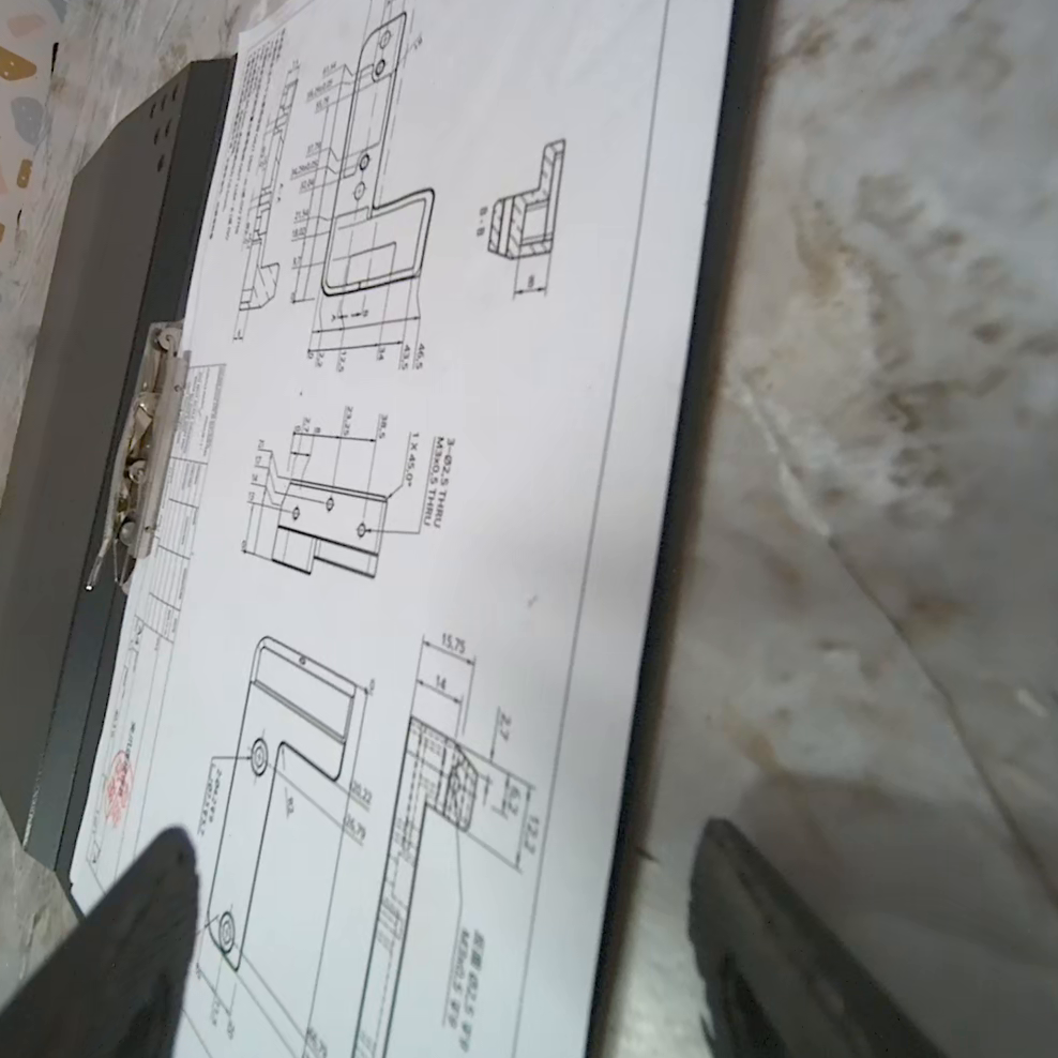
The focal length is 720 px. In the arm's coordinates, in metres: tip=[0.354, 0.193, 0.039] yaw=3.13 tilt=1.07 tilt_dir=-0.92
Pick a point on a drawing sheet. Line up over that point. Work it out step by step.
Drawing sheet: at (380, 664)
Spot straight below the gripper: (574, 831)
Gap right in the image ≈ -0.048 m
Gap up in the image ≈ 0.024 m
Image right, in the arm's axes = (cos(yaw), sin(yaw)) = (cos(3.13), sin(3.13)) = (-1.000, 0.012)
Image up, in the arm's axes = (-sin(yaw), cos(yaw)) = (-0.012, -1.000)
Move = gap right × image right + gap up × image up = -0.048 × (-1.000, 0.012) + 0.024 × (-0.012, -1.000) = (0.048, -0.025) m
Target = tip + move = (0.354, 0.193) + (0.048, -0.025) = (0.402, 0.168) m
Length of the move = √(0.048² + (-0.025)²) = 0.054 m
Lined up to begin with (within 0.02 m)? 0.054 ≥ 0.02, so no
